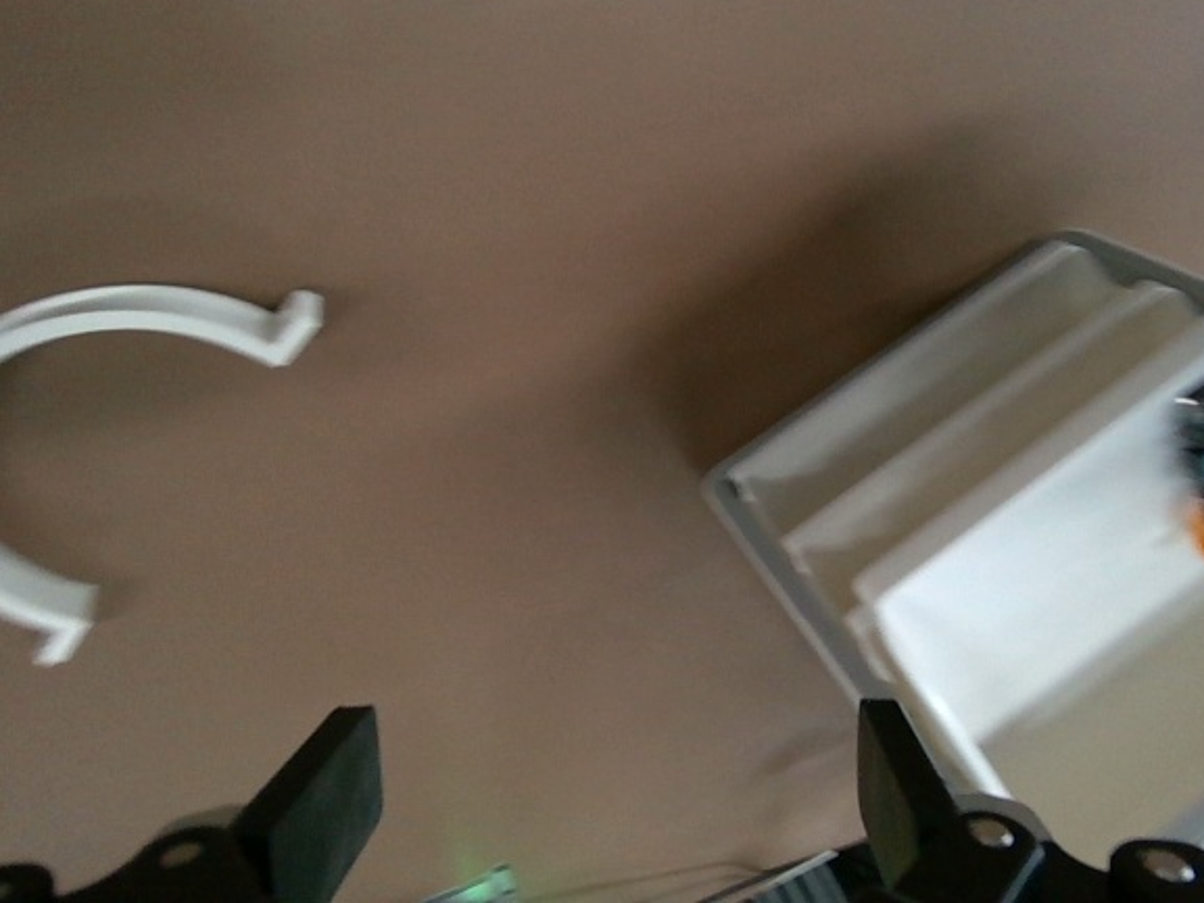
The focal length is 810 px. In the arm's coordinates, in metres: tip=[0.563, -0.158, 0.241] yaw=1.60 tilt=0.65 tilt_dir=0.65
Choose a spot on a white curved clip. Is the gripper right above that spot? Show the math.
White curved clip: at (44, 601)
Spot straight below the gripper: (419, 263)
Gap right in the image ≈ -0.180 m
Gap up in the image ≈ -0.110 m
Image right, in the arm's axes = (cos(yaw), sin(yaw)) = (cos(1.60), sin(1.60)) = (-0.029, 1.000)
Image up, in the arm's axes = (-sin(yaw), cos(yaw)) = (-1.000, -0.029)
Move = gap right × image right + gap up × image up = -0.180 × (-0.029, 1.000) + (-0.110) × (-1.000, -0.029) = (0.115, -0.177) m
Target = tip + move = (0.563, -0.158) + (0.115, -0.177) = (0.678, -0.335) m
Length of the move = √(0.115² + (-0.177)²) = 0.211 m
Lined up (within 0.02 m)? 0.211 ≥ 0.02, so no
